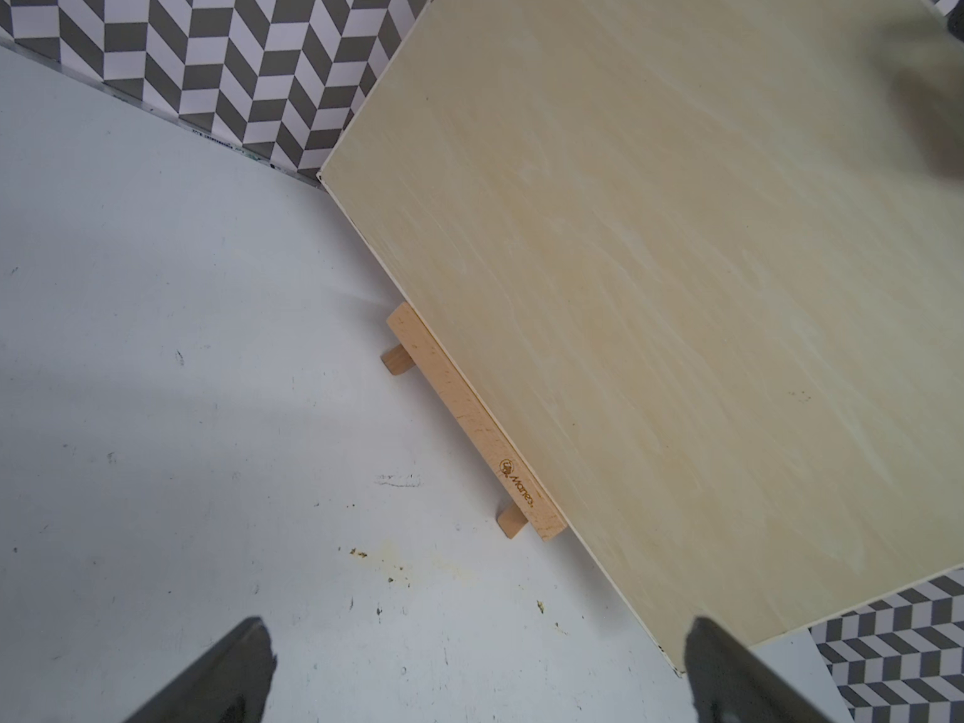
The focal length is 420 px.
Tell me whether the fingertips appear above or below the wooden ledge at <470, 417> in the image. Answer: below
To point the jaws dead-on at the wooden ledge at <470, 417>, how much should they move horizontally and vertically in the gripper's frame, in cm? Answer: 2.1 cm right, 8.4 cm down
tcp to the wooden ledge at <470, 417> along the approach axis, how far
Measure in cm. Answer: 21.8 cm
